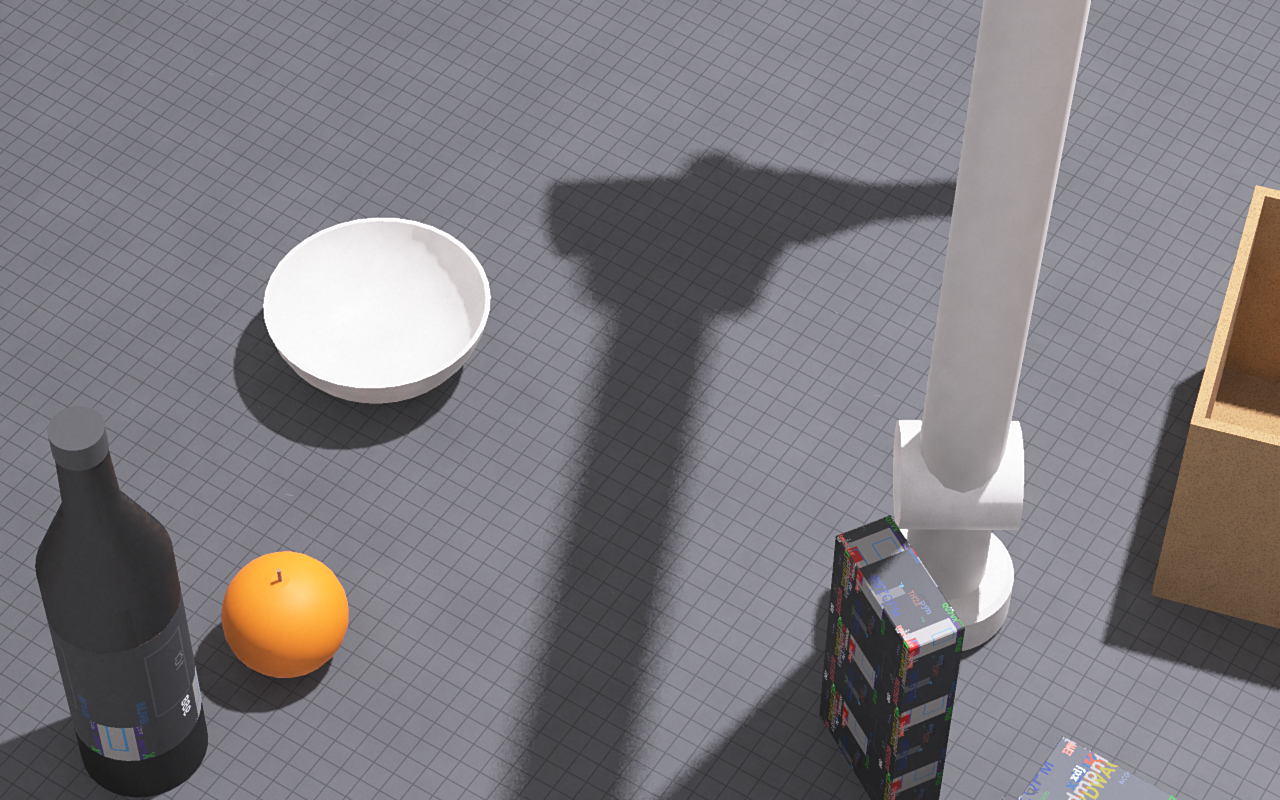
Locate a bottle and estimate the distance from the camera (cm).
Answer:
[117,622], 167.9 cm

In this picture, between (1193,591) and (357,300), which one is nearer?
(1193,591)

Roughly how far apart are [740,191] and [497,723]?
0.466m

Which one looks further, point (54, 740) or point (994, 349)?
point (54, 740)

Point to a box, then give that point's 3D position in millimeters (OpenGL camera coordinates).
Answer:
(889, 664), at (138, -147, -1703)

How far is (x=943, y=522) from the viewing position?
1795 mm

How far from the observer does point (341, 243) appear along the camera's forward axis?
6.695 ft

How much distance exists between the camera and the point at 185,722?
1785mm

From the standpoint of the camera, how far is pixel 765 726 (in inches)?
72.79

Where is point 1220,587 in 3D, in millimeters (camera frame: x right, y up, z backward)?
(356, -115, -1885)

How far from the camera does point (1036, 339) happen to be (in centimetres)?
204.4

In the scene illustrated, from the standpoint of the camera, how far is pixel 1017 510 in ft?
5.861

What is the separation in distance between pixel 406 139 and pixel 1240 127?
58.9 cm

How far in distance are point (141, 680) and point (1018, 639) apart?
21.23 inches

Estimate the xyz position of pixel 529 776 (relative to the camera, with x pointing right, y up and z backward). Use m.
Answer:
(-0.066, -0.224, -1.825)

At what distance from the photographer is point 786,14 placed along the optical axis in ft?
7.352

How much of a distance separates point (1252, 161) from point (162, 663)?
0.874 meters

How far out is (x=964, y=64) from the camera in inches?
86.97

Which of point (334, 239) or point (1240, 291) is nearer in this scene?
point (1240, 291)
